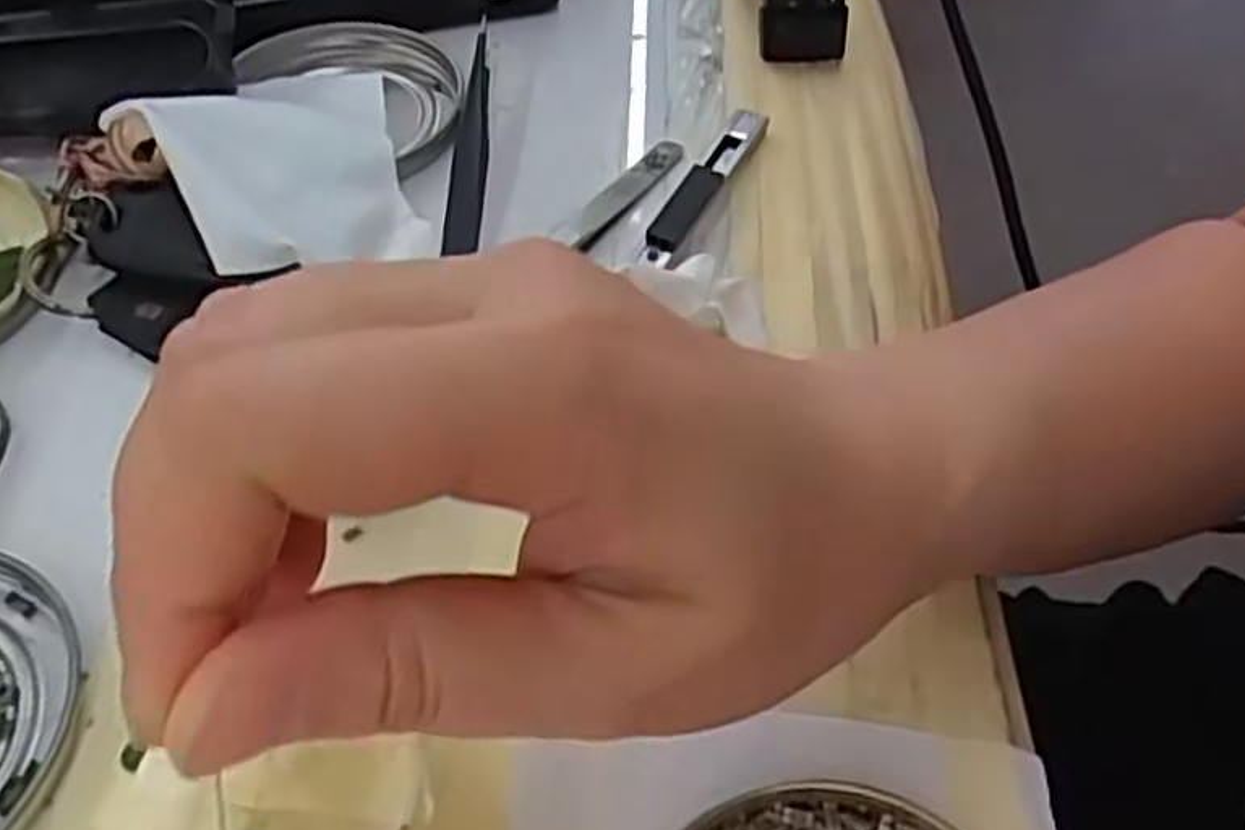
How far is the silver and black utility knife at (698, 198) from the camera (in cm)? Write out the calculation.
Opposite edges: (756, 111), (648, 262)
True size across the line of sight ~ 5.6 cm
Size in the image = sqrt((756 - 648)**2 + (262 - 111)**2) = 186 px
Focal length ~ 1120 px
Depth = focal length * true size / size in the image = 1120 * 5.6 / 186 = 33.7 cm
